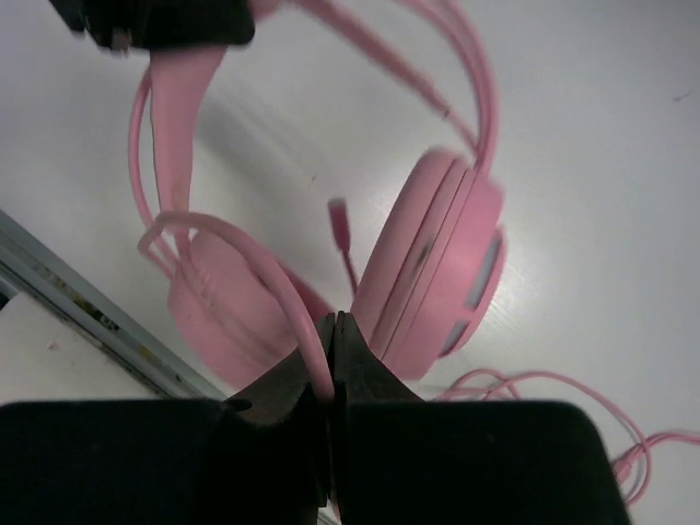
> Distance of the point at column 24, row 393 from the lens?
340 millimetres
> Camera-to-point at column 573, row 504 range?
29 millimetres
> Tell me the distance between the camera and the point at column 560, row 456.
31 millimetres
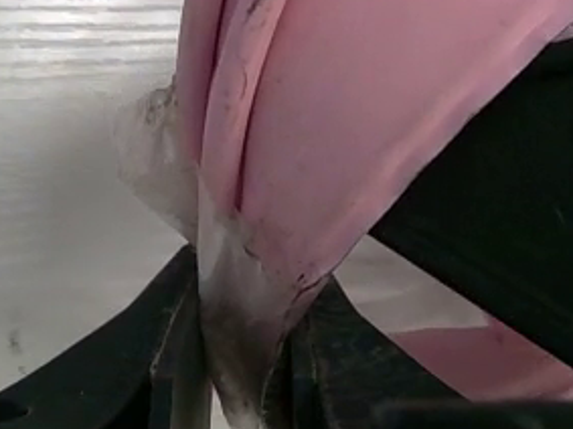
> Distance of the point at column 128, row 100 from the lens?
208 millimetres
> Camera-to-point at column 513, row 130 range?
93 millimetres
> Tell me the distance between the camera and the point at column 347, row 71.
101 millimetres
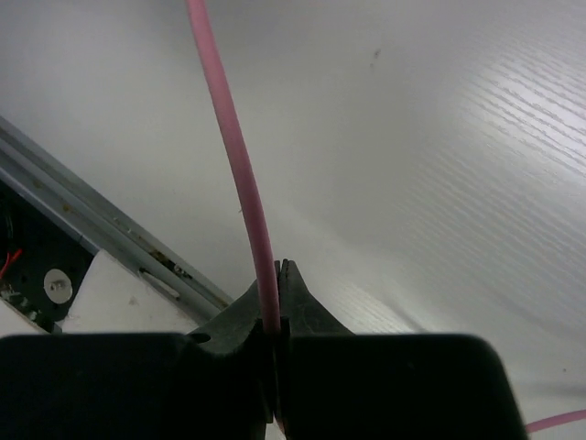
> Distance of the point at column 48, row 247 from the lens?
302 millimetres
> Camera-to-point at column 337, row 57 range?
223 millimetres
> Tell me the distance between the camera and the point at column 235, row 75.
243 millimetres
